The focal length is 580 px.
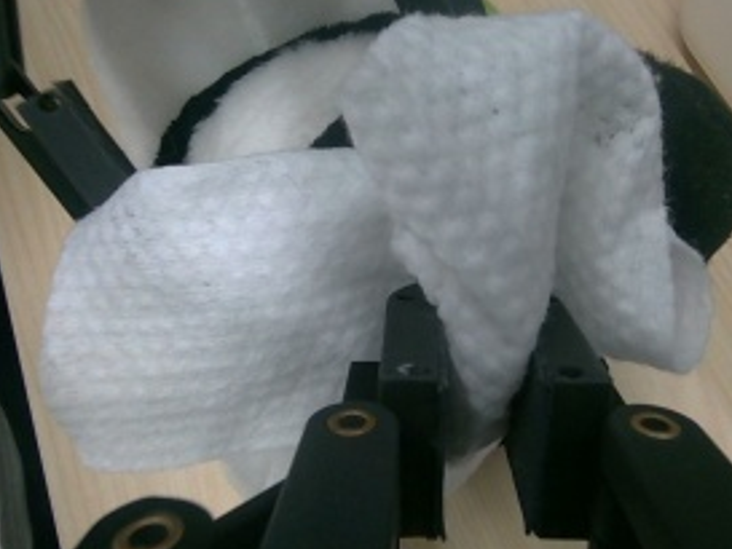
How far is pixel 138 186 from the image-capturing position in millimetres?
96

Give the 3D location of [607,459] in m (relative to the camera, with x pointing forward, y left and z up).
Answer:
(0.065, -0.028, -0.022)

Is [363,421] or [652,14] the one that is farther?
[652,14]

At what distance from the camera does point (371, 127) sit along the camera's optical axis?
0.074m

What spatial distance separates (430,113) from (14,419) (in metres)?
0.344

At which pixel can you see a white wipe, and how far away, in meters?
(218, 314), 0.090 meters

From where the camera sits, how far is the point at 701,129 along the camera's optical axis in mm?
79

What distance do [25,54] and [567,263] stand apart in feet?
1.087

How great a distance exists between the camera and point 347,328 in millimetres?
96

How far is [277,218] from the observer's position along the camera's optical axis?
0.087 meters

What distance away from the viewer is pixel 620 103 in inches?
3.01

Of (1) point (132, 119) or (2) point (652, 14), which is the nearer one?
(1) point (132, 119)

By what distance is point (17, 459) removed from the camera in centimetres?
32.3

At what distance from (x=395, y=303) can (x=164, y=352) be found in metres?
0.036

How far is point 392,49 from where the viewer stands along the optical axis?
0.070 meters

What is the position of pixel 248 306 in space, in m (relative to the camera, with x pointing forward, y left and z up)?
(0.090, 0.018, -0.005)

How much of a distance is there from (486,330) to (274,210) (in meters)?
0.036
